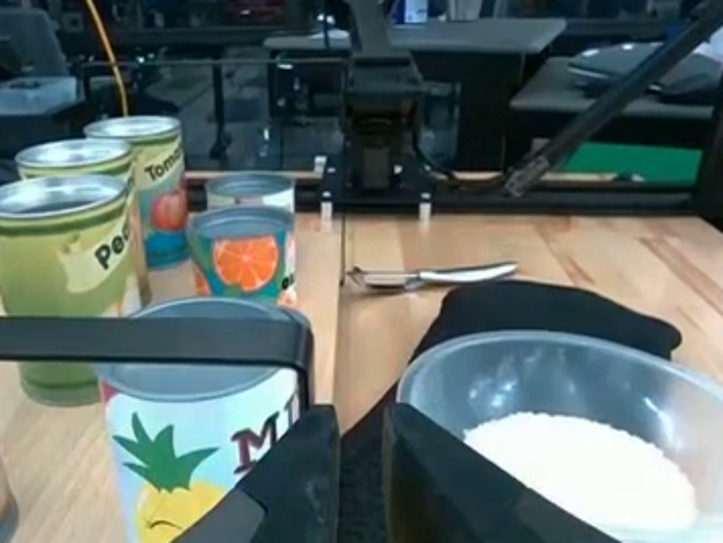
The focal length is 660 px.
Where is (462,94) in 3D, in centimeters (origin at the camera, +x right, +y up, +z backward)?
(15.9, 28.5, -110.8)

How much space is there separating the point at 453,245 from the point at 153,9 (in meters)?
3.409

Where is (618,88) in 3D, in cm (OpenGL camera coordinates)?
(26.7, 19.0, -73.1)

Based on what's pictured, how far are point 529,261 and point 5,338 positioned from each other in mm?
567

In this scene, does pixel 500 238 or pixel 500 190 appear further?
pixel 500 190

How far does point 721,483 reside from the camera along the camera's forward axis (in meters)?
0.289

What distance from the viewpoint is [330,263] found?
48.9 cm

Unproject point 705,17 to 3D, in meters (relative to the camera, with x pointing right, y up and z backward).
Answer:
(0.333, 0.247, -0.692)

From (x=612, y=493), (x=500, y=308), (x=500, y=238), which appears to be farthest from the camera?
(x=500, y=238)

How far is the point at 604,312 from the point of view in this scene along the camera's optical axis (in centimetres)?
46.8

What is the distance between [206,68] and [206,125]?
11.67 inches

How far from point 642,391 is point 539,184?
1.612 feet

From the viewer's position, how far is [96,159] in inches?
14.70

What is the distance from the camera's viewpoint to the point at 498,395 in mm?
355

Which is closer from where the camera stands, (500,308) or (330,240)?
(500,308)

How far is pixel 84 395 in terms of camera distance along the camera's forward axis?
31.2cm

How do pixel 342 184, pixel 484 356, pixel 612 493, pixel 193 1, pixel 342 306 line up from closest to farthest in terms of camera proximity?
pixel 612 493
pixel 484 356
pixel 342 306
pixel 342 184
pixel 193 1

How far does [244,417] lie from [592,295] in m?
0.361

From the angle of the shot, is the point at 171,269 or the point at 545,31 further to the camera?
the point at 545,31

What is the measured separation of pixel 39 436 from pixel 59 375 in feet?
0.109

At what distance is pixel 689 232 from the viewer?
713 mm

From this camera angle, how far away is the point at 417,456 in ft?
0.275

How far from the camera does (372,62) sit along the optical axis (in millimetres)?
706
